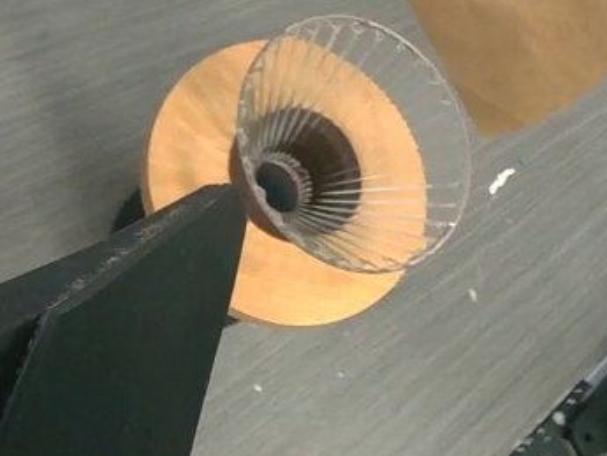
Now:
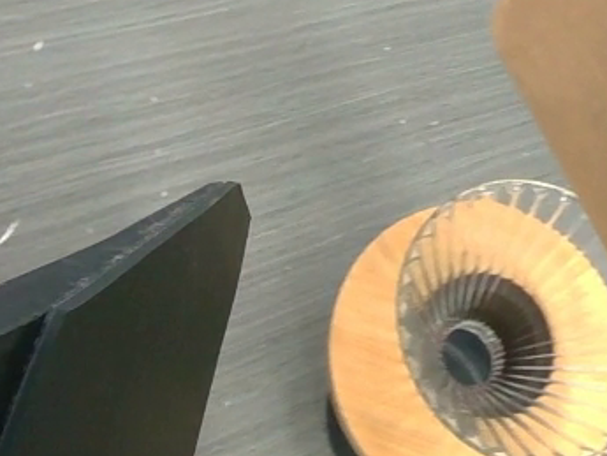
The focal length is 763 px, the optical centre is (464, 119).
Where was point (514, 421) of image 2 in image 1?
[337, 237]
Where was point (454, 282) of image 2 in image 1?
[271, 115]
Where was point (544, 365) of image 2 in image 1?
[353, 189]
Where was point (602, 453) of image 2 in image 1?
[408, 263]
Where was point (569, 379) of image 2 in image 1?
[375, 199]
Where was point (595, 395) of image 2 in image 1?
[399, 209]
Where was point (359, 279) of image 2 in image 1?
[171, 116]
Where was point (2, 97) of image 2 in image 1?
out of view
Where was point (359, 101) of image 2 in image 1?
out of view
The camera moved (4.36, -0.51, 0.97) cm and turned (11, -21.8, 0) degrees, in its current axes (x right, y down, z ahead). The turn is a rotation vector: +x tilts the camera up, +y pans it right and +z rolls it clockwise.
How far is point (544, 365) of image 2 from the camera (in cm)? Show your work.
Match in image 1: (353, 189)
Lens distortion: small
With the camera's turn undone = (353, 189) rotated by (-11, 21.8, 0) degrees = (650, 346)
Disparity in x = 650 − 544 = 106 px
Pixels from centre = 650 − 464 = 186 px
Depth = (focal length × move right − pixels from centre × move ahead) ÷ disparity = (763 × 4.36 − 186 × 0.97) ÷ 106 = (3326.68 − 180.42) ÷ 106 = 3146.26 ÷ 106 = 29.7 cm
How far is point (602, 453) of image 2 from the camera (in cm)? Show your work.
Match in image 1: (408, 263)
Lens distortion: small
With the camera's turn undone = (408, 263) rotated by (-11, 21.8, 0) degrees = (713, 435)
Disparity in x = 713 − 602 = 111 px
Pixels from centre = 713 − 464 = 249 px
Depth = (focal length × move right − pixels from centre × move ahead) ÷ disparity = (763 × 4.36 − 249 × 0.97) ÷ 111 = (3326.68 − 241.53) ÷ 111 = 3085.15 ÷ 111 = 27.8 cm
